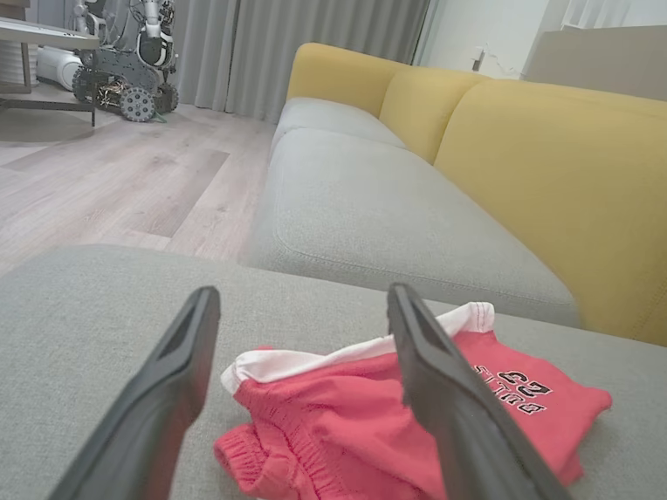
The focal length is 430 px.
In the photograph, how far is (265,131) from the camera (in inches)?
125.99

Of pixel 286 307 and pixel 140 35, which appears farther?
pixel 140 35

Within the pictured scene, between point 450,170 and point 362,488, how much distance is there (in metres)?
1.406

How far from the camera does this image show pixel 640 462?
0.328m

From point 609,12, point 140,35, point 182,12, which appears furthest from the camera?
point 182,12

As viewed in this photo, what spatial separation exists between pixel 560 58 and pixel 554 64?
28 mm

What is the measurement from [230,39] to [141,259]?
3.374 m

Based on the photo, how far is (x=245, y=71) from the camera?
11.268 ft

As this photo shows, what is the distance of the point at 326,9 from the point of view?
331.5cm

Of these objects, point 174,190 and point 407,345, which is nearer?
point 407,345

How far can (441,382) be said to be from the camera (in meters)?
0.076

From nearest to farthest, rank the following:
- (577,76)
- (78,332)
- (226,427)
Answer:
1. (226,427)
2. (78,332)
3. (577,76)

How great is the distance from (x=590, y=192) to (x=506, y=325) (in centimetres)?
48.4

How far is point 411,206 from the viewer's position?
34.66 inches

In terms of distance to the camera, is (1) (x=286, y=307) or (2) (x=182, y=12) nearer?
(1) (x=286, y=307)

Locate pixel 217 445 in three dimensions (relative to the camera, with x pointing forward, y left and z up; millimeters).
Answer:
(230, 64, -109)

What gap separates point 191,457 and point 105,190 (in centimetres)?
147.4

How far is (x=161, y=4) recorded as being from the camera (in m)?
2.436

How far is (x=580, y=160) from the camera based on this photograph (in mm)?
894

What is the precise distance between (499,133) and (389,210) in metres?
0.599

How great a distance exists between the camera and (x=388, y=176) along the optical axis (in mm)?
1103

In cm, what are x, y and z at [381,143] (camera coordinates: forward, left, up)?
(161.9, -17.7, 39.4)

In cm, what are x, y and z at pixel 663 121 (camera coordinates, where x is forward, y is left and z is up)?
(76.5, -56.6, 22.0)
